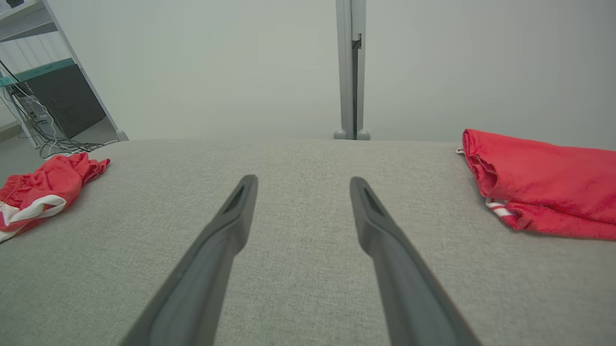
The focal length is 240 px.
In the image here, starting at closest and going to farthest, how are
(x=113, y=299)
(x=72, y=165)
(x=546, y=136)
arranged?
1. (x=113, y=299)
2. (x=72, y=165)
3. (x=546, y=136)

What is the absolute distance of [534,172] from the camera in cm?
24.8

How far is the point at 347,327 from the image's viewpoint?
175 mm

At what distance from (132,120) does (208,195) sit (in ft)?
2.912

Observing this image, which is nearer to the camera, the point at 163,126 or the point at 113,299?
the point at 113,299

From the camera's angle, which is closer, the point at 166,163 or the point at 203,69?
the point at 166,163

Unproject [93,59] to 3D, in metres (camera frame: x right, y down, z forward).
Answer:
(-0.774, -0.400, 0.817)

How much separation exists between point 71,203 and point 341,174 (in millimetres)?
414

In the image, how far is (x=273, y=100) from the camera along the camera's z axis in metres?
0.718

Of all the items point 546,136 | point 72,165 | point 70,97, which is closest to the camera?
point 72,165

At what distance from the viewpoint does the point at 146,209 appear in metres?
0.314

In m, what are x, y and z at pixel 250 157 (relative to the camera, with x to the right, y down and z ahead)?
(-0.096, -0.021, 0.403)

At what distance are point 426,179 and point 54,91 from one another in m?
2.373

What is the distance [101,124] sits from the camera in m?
1.834

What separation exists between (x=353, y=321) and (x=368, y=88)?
1.862 feet

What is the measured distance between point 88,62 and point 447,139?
1.248 meters

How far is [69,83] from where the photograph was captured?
1657 mm

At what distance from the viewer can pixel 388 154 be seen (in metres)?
0.371

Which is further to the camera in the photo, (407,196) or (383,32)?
(383,32)

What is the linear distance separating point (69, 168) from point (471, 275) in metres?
0.590

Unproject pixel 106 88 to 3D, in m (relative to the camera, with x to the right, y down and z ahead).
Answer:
(-0.777, -0.317, 0.883)

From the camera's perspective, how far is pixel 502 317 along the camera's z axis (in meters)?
0.166

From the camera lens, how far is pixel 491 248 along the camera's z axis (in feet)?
0.693
